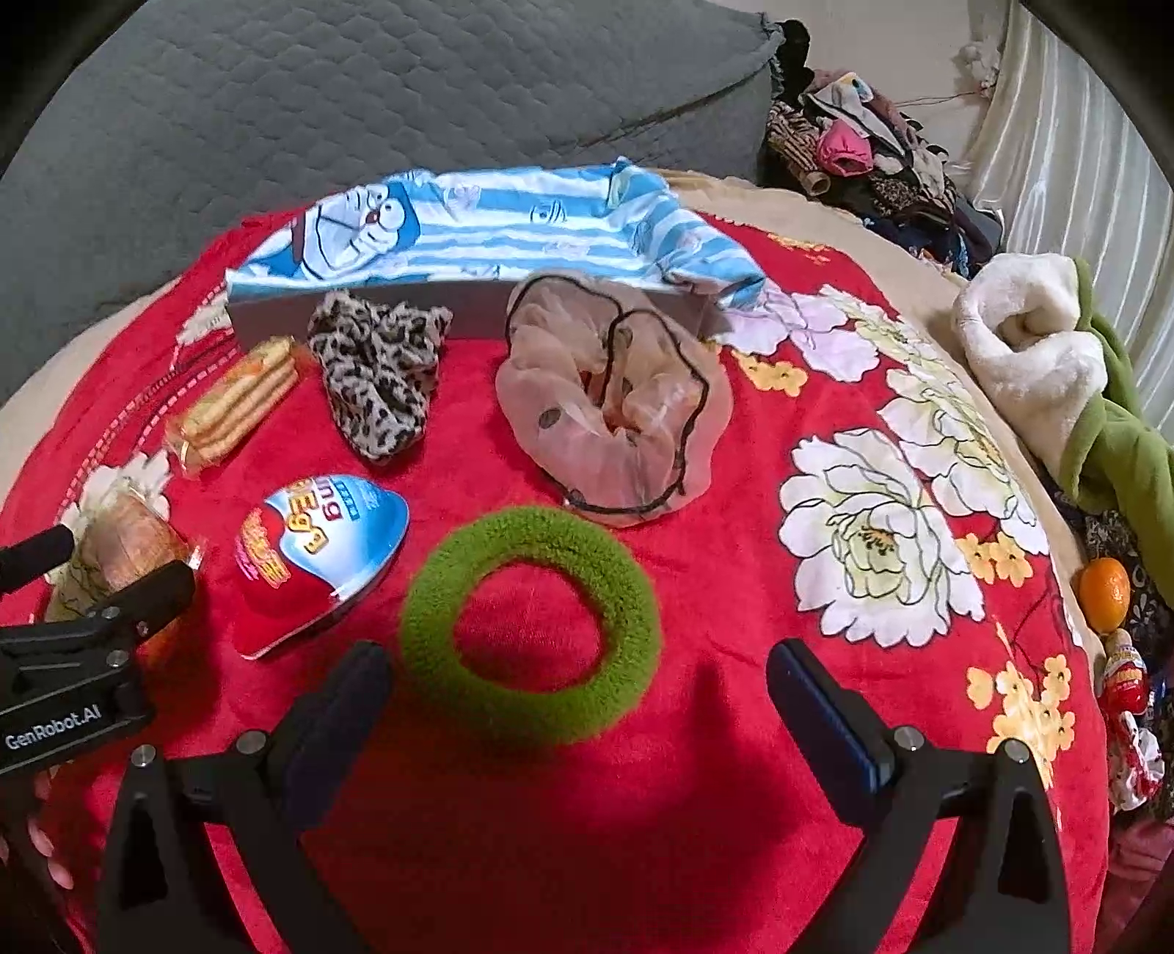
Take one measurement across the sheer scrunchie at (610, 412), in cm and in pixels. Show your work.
Physical size ≈ 8.8 cm
Opposite edges: (495, 386), (727, 424)
Size in pixels = √((727 − 495)² + (424 − 386)²) = 235 px
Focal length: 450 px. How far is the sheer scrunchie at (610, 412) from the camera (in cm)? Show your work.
Distance = focal length × physical size / size in pixels = 450 × 8.8 / 235 = 16.9 cm
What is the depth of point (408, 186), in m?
0.331
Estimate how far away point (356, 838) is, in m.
0.091
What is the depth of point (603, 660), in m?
0.129
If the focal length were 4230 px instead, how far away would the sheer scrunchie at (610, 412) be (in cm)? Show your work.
Distance = focal length × physical size / size in pixels = 4230 × 8.8 / 235 = 158.4 cm
